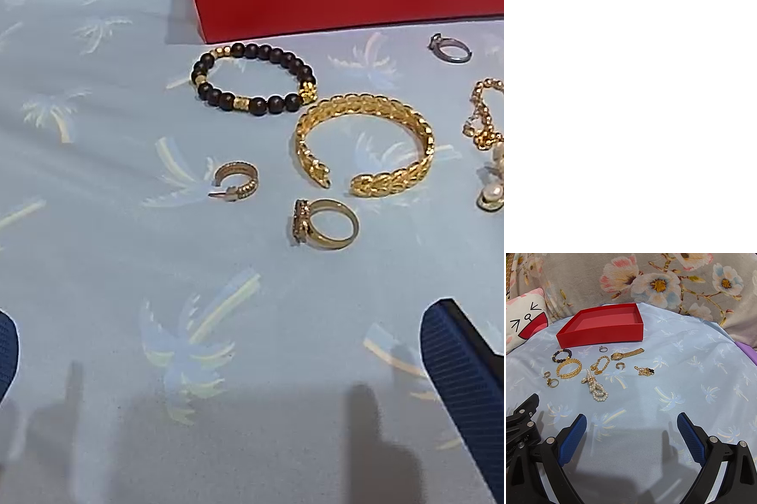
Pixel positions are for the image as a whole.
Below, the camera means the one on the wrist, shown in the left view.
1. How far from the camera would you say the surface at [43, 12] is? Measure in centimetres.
35.2 cm
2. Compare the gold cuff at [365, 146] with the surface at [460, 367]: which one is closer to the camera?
The surface at [460, 367]
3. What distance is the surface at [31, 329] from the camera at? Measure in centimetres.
17.2 cm
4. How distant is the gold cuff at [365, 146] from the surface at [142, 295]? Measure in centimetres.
11.1 cm
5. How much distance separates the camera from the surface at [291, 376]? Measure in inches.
6.1 in
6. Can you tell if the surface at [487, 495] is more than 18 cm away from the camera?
No
